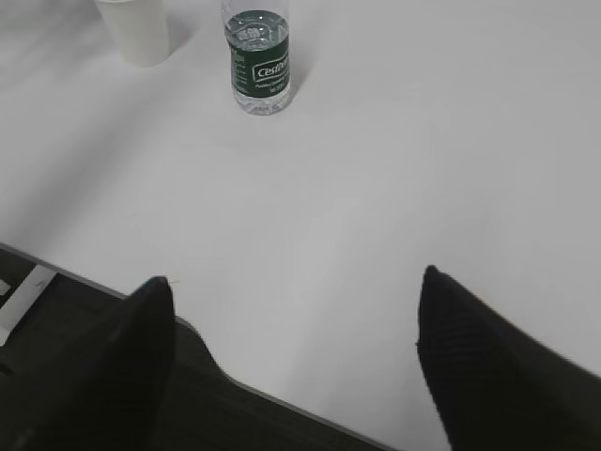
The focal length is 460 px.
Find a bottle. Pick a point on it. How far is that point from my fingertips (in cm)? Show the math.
Where the fingertips would meet: at (298, 305), depth ≈ 12.1 cm
Bottle: at (257, 30), depth ≈ 39.4 cm
Forward = object depth − fingertip depth = 39.4 − 12.1 = 27.3 cm
Right of the fingertips ≈ -3.7 cm
Down from the fingertips ≈ -17.7 cm
Distance = √(forward² + right² + down²) = √(27.3² + (-3.7)² + (-17.7)²) = 32.7 cm
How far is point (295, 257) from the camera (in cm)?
37.1
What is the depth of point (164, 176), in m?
0.42
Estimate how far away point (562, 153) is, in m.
0.43
